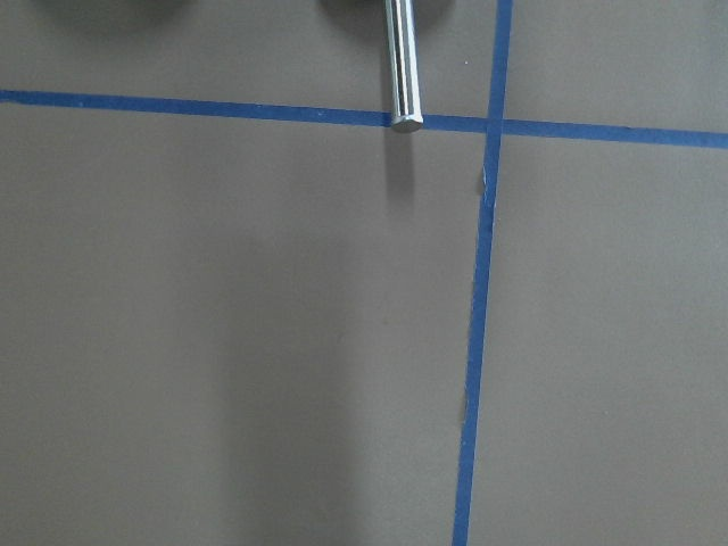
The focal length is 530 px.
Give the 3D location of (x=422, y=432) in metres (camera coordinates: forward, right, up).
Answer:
(0.358, 0.039, -0.110)

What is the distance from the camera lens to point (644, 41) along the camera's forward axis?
1.138 feet

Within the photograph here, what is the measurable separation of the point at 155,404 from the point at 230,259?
115mm

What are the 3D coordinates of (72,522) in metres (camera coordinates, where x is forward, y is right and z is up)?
(0.373, -0.209, -0.179)

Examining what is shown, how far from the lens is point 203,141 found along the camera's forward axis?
36.5 cm

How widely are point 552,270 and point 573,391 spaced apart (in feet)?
0.272

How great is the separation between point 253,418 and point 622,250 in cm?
27.5

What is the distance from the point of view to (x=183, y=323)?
0.367 m

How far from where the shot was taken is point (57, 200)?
37.1cm

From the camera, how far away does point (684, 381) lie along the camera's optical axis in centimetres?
34.8

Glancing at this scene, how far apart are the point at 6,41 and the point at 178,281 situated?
21.2 centimetres

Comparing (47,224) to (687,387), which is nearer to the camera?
(687,387)

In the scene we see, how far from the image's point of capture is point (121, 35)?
367 millimetres

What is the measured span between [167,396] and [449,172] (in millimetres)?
249

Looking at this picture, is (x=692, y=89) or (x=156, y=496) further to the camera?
(x=156, y=496)

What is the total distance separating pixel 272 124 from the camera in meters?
0.362

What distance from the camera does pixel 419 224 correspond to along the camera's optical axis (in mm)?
357

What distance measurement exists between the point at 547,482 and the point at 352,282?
0.619ft

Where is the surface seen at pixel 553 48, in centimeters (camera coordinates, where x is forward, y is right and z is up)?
(35.0, 12.5, 14.9)

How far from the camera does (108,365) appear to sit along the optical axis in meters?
0.371
